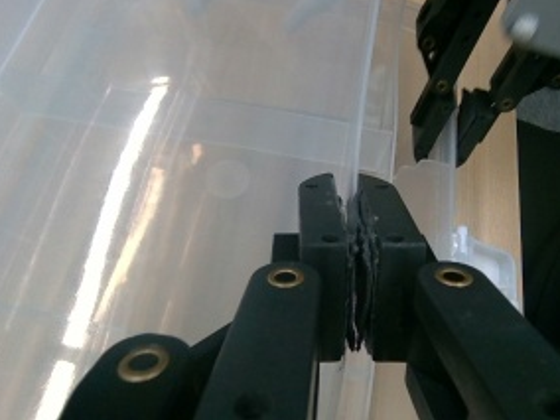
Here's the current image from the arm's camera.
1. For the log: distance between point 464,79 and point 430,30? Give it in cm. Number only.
18.7
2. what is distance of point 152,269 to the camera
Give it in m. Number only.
0.222
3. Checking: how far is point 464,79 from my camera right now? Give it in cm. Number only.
33.8
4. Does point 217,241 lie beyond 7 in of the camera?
Yes.
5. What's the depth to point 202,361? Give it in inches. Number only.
2.6
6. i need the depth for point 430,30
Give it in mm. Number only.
175
